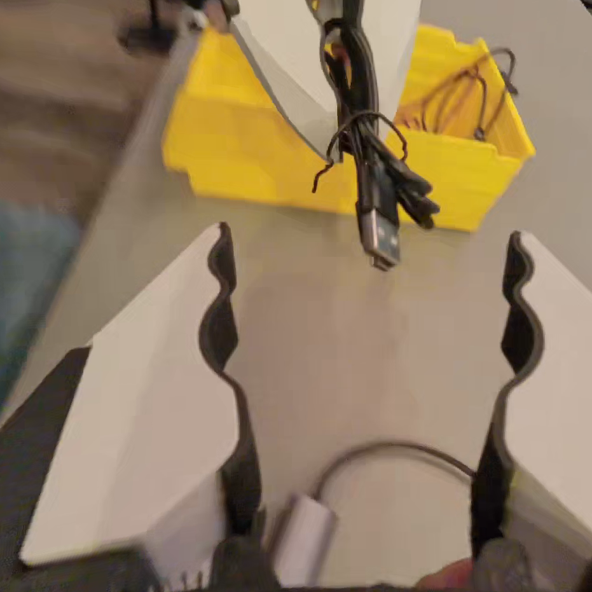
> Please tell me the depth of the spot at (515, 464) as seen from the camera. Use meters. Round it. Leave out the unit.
0.07
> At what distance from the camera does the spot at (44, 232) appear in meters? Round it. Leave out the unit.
0.42
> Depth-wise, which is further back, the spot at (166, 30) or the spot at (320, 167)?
spot at (166, 30)
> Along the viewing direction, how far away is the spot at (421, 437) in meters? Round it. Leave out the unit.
0.34
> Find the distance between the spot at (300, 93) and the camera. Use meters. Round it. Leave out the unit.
0.17
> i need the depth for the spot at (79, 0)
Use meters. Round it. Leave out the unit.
2.10
